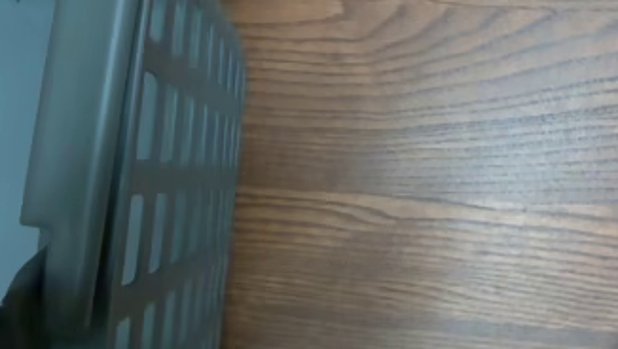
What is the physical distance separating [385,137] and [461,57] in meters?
0.07

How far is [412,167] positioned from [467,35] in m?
0.09

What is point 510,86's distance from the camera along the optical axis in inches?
14.69

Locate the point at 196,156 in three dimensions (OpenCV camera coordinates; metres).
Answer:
(-0.047, -0.008, 0.260)

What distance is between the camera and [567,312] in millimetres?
367

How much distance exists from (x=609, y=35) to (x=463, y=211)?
0.461 feet

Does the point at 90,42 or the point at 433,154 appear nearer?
the point at 90,42

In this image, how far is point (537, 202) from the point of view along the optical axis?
370 mm

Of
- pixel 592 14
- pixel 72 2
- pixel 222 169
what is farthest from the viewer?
pixel 592 14

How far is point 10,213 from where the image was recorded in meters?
0.40

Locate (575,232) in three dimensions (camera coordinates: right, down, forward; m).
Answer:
(0.159, 0.034, 0.367)

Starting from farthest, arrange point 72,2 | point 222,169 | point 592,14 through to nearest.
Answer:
point 592,14 > point 222,169 > point 72,2

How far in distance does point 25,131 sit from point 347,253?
0.22m

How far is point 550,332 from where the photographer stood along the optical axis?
36.8 centimetres

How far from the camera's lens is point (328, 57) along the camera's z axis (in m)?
0.39

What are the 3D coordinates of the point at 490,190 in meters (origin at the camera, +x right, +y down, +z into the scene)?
(0.110, 0.009, 0.374)

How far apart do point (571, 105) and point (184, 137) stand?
249mm

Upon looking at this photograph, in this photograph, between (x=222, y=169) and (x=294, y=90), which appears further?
(x=294, y=90)

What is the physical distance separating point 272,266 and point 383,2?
0.593 ft

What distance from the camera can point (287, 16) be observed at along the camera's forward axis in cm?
39.4

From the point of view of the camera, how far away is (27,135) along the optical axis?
1.302 feet

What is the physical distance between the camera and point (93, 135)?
0.384 feet

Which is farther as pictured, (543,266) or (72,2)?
(543,266)
